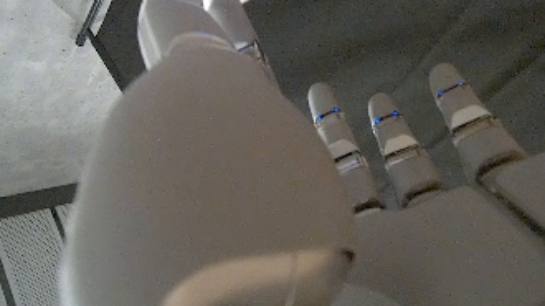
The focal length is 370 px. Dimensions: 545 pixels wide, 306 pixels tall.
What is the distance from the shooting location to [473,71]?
1.423ft

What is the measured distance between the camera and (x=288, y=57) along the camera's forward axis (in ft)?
2.001

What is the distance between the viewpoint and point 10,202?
4.438 feet

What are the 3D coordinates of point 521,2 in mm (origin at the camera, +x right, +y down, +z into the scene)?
(283, -157, 388)

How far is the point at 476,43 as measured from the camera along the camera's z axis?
1.396 feet

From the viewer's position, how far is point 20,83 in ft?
3.454

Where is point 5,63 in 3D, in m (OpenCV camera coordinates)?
(-0.680, -0.214, 0.981)

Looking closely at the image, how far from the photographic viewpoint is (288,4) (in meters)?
0.592

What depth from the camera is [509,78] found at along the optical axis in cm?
41.1

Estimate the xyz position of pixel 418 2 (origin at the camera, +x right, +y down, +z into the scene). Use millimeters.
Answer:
(194, -182, 459)

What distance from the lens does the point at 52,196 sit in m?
1.440

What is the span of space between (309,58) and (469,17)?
0.242 metres

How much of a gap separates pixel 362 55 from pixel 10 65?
3.078 feet

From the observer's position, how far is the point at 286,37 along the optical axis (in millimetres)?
605

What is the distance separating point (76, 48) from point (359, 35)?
871 millimetres
